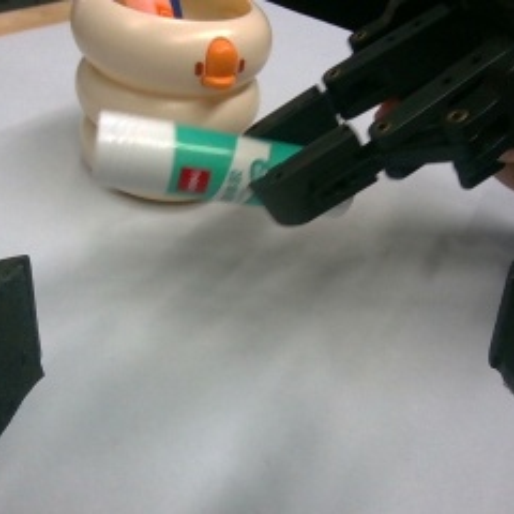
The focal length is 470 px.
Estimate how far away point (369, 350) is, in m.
0.215
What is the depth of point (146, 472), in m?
0.161
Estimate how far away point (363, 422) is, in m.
0.187
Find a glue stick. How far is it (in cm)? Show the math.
Location: (161, 157)
Edge pixels: (94, 146), (263, 175)
Apparent span = √((263 − 94)² + (175 − 146)²) = 171 px
Physical span ≈ 5.8 cm
Distance = focal length × physical span ÷ apparent span = 470 × 5.8 ÷ 171 = 15.9 cm
